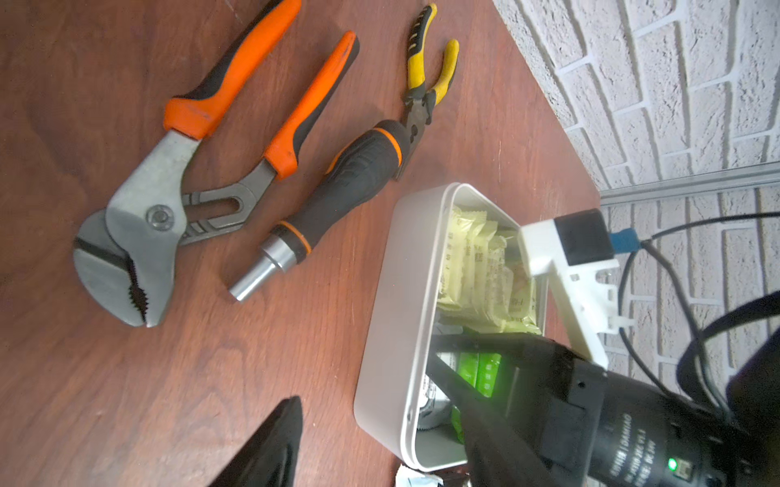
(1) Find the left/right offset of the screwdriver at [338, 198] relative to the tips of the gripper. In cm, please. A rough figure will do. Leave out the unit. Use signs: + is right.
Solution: -3
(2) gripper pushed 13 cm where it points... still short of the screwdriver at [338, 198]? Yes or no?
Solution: No.
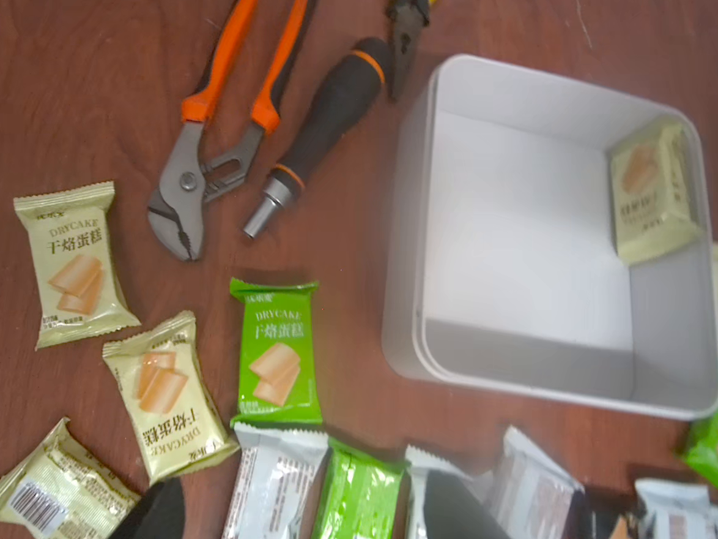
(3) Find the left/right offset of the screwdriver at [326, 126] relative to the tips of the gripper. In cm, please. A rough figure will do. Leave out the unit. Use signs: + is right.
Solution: 1
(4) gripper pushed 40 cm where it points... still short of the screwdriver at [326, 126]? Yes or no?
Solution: No.
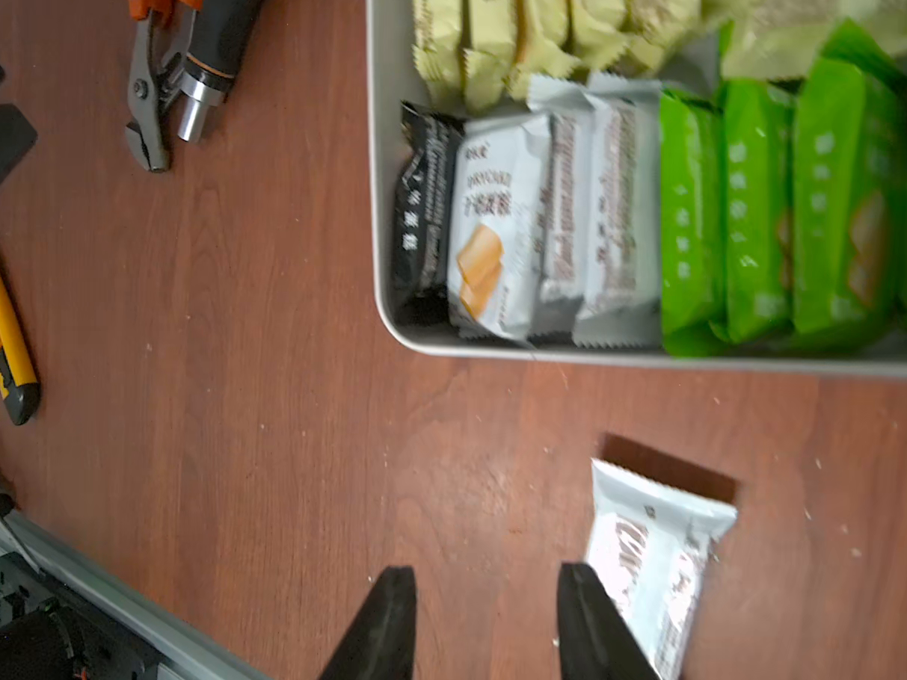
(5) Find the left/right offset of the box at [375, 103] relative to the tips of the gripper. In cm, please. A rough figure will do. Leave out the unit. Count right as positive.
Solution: -5
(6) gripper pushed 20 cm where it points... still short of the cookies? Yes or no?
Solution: No.
